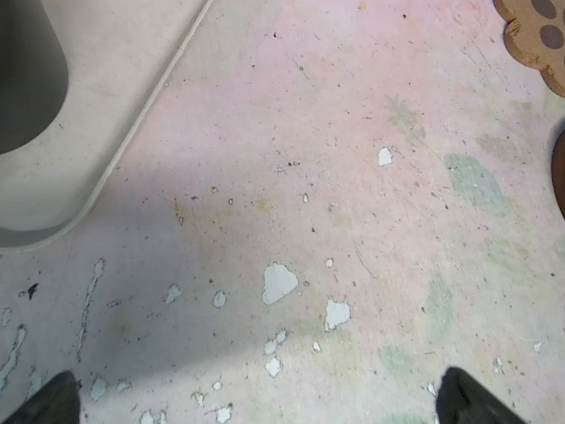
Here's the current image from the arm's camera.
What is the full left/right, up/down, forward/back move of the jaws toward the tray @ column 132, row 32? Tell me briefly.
Approximately 7.2 cm left, 5.7 cm up and 15.6 cm forward.

